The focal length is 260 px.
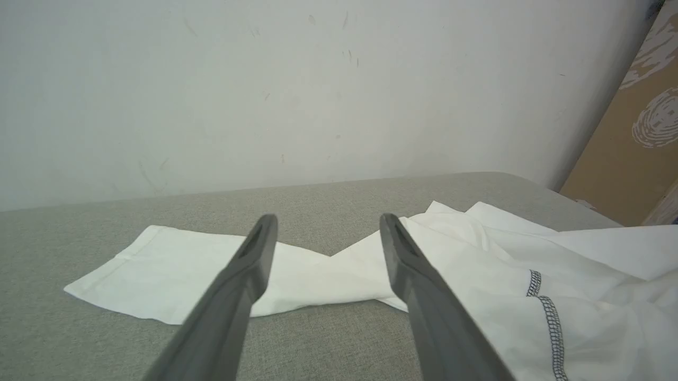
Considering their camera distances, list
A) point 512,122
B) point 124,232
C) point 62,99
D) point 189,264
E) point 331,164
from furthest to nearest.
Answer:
1. point 512,122
2. point 331,164
3. point 62,99
4. point 124,232
5. point 189,264

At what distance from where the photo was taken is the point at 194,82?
0.449 m

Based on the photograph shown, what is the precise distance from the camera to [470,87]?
630 millimetres

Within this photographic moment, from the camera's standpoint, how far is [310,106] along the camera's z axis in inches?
21.07

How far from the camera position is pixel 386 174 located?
693 mm

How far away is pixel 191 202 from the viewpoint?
0.372m

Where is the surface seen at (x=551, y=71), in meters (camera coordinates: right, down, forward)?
(0.580, -0.354, 0.681)

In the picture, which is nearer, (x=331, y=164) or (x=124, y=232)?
(x=124, y=232)

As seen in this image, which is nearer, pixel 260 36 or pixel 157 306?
pixel 157 306

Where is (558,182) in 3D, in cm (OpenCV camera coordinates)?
(85.6, -7.0, 98.2)

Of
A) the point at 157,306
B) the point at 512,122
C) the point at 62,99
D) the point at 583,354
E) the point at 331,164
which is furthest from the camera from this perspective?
the point at 512,122

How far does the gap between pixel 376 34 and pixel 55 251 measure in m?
0.586

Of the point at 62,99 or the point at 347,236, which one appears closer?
the point at 347,236

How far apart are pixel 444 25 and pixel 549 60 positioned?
360 millimetres

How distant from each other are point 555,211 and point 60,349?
0.655 m

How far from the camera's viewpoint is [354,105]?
563 mm

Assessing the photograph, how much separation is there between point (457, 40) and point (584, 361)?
0.613m

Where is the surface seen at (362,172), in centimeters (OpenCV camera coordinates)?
(5.9, -7.3, 66.2)

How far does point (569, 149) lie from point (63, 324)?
50.61 inches

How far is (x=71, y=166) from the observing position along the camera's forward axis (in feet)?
1.482

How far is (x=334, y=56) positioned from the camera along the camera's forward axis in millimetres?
499

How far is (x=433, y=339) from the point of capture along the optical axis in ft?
0.202

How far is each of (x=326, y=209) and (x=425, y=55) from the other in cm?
42.4
